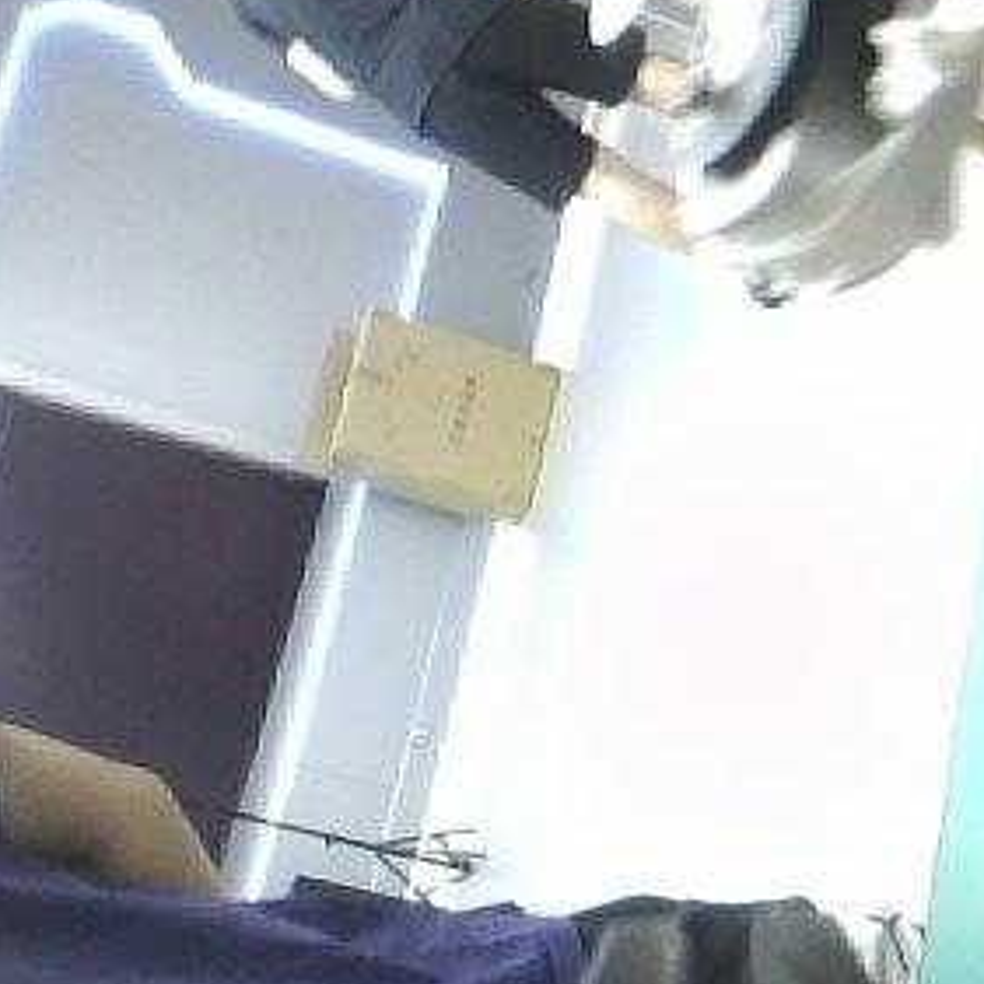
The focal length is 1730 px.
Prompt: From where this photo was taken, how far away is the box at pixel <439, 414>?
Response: Looks like 532.8 centimeters.

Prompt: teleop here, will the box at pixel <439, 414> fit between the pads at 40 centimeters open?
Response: nope

